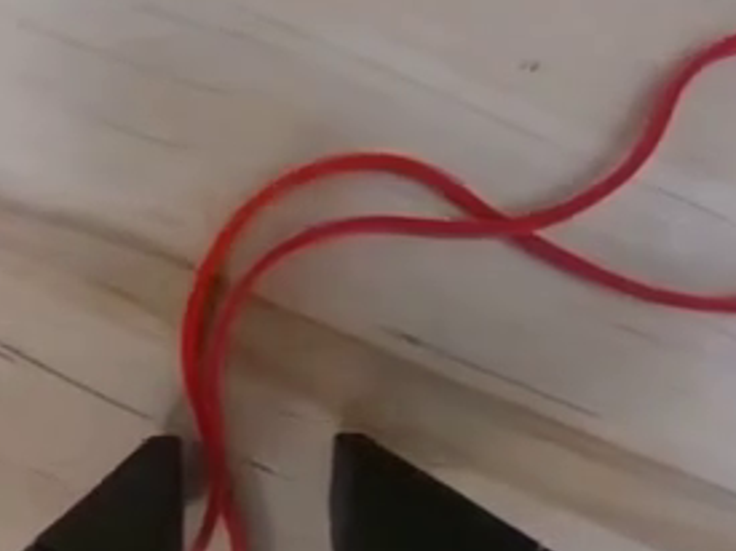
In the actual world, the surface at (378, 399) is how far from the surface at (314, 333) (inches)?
0.4

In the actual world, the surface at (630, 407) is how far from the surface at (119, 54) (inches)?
2.6

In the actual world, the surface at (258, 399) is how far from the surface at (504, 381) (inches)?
1.1

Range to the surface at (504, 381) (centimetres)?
9.8

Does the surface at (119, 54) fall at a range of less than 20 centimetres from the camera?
Yes.

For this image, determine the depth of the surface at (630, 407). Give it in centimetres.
10.1

